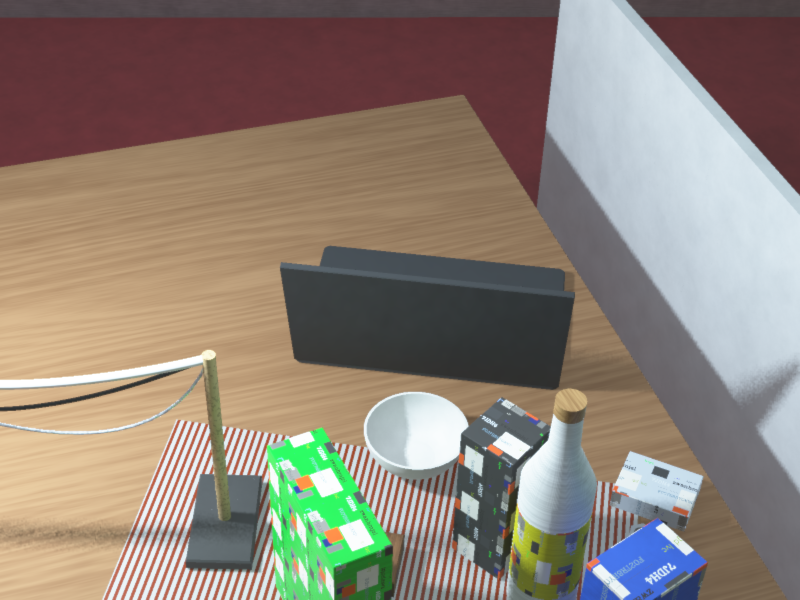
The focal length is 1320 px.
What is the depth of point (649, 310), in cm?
203.4
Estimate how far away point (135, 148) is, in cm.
205.0
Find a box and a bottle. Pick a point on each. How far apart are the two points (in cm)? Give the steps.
Box: at (323, 526), depth ≈ 121.5 cm
Bottle: at (553, 510), depth ≈ 129.1 cm
Gap across the image ≈ 22.0 cm
Depth gap = 129.1 - 121.5 = 7.6 cm
Distance = √(gap across the image² + depth gap²) = √(22.0² + 7.6²) = 23.3 cm
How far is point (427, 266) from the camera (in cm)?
183.5
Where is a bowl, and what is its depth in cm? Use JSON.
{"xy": [415, 434], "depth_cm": 160.4}
